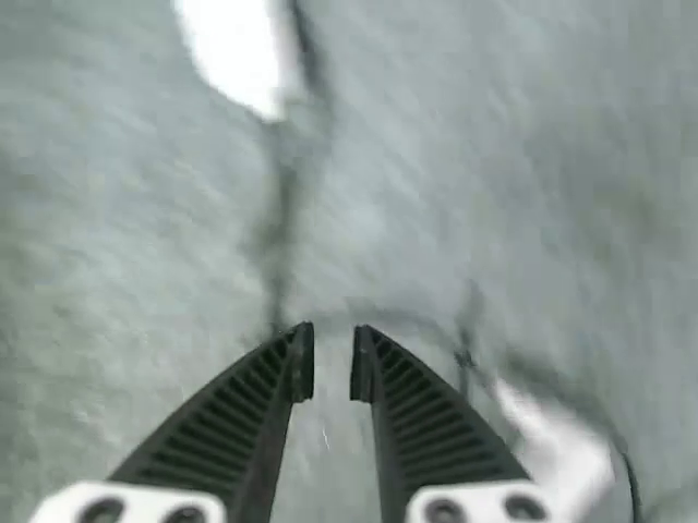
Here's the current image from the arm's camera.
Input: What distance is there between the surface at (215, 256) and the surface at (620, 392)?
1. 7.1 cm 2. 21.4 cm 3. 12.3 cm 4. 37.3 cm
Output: 2.
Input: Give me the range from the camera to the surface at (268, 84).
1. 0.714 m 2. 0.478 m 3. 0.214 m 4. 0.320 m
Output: 3.
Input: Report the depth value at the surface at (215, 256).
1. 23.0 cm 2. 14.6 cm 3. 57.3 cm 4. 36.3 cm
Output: 1.
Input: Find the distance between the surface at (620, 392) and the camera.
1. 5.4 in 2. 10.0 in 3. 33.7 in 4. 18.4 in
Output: 2.
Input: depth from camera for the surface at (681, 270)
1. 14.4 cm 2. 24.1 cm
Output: 2.
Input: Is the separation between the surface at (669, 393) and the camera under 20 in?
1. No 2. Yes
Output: 2.
